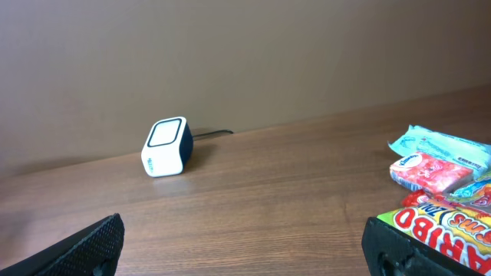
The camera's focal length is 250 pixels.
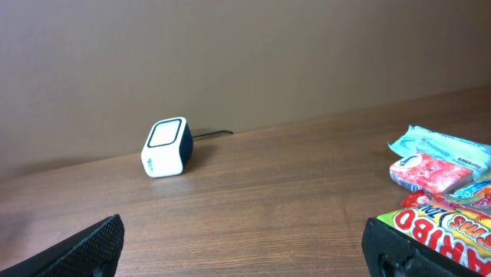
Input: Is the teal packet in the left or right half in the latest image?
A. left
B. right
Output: B.
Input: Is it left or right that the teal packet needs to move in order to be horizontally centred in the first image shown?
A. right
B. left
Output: B.
